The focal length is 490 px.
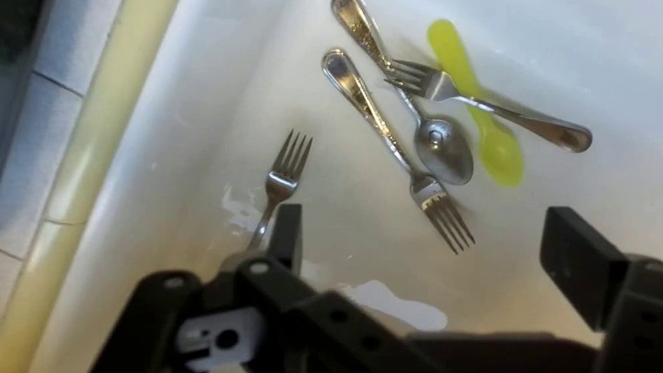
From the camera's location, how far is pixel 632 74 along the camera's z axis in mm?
383

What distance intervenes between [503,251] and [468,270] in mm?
36

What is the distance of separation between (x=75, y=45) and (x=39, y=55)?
1.8cm

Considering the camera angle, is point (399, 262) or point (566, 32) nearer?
point (566, 32)

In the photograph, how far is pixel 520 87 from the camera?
40.4cm

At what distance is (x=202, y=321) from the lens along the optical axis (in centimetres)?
11.1

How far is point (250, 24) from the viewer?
345mm

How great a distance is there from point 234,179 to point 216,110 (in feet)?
0.308

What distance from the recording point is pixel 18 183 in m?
0.272

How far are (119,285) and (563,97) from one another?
0.385m

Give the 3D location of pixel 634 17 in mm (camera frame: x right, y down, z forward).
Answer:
(203, -113, 324)

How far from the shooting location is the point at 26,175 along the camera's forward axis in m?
0.271

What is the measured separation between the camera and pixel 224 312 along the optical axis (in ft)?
0.371

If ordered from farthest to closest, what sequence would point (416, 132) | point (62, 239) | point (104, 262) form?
point (416, 132) > point (104, 262) > point (62, 239)

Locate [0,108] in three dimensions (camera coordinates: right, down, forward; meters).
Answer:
(-0.145, -0.034, 0.213)

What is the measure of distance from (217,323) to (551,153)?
378 millimetres

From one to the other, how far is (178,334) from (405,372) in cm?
4.8

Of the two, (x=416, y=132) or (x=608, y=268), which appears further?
(x=416, y=132)

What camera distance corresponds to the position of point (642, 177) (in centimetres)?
41.4

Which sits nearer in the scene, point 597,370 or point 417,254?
point 597,370

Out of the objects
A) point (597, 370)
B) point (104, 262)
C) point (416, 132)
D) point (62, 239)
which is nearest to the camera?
point (597, 370)

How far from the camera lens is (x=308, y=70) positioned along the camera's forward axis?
422 mm

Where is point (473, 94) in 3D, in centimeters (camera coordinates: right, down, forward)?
(12.1, -7.9, 41.3)
